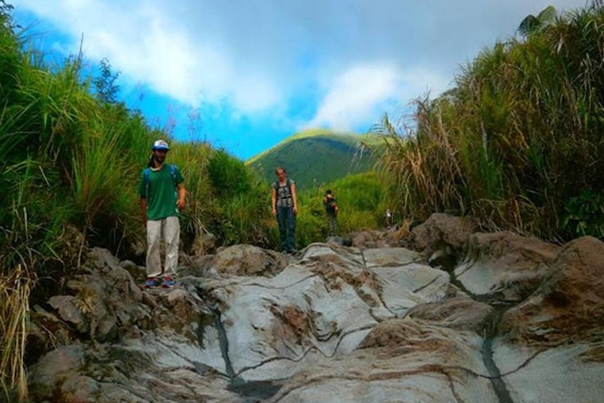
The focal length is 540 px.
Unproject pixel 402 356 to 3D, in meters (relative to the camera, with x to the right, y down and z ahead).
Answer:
(0.60, 0.93, 3.24)

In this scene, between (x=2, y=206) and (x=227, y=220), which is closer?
(x=2, y=206)

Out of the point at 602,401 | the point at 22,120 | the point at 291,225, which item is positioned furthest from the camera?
the point at 291,225

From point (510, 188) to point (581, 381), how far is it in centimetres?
362

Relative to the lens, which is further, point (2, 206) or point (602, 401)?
point (2, 206)

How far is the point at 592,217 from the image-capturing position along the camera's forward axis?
4.97 m

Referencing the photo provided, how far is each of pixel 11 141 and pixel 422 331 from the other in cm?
328

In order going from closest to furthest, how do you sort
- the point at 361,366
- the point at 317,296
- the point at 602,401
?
the point at 602,401
the point at 361,366
the point at 317,296

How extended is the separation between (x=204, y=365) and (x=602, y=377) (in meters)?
2.63

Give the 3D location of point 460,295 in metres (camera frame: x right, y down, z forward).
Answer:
(1.44, 0.85, 4.92)

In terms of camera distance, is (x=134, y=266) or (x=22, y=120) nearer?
(x=22, y=120)

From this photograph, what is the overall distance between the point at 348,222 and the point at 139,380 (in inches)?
374

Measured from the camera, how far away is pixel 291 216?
838cm

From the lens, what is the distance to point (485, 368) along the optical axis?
303cm

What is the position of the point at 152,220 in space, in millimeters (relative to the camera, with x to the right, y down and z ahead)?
(-1454, 189, 5268)

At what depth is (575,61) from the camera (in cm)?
610

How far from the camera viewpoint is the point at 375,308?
509 cm

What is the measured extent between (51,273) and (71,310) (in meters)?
0.36

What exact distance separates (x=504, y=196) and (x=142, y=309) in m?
3.99

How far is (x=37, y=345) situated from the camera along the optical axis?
3.05 metres

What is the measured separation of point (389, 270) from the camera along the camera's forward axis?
6.21 m

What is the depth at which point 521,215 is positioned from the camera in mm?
5747

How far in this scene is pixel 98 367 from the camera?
3.02m
